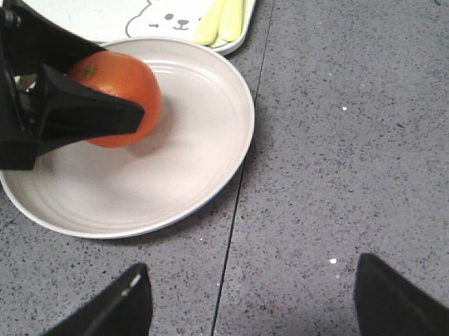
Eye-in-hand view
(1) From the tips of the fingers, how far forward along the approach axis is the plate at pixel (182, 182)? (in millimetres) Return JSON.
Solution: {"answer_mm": 182}
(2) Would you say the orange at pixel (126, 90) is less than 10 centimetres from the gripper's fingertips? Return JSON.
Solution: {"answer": false}
